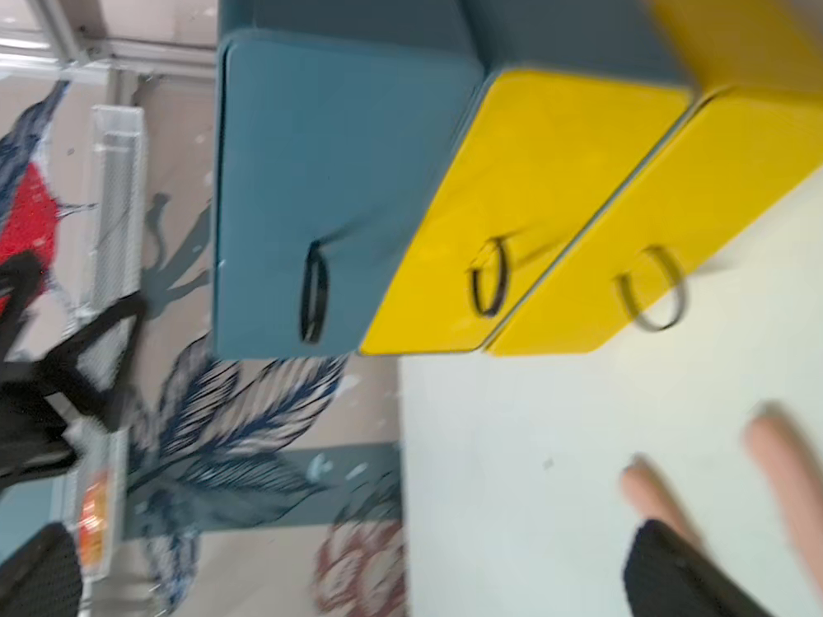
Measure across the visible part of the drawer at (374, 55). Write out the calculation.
True span ≈ 6.9 cm
Edge pixels: (220, 51), (477, 58)
Apparent span = √((477 − 220)² + (58 − 51)²) = 257 px
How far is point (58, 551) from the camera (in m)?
0.09
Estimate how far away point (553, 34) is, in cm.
16.4
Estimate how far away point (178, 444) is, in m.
0.67
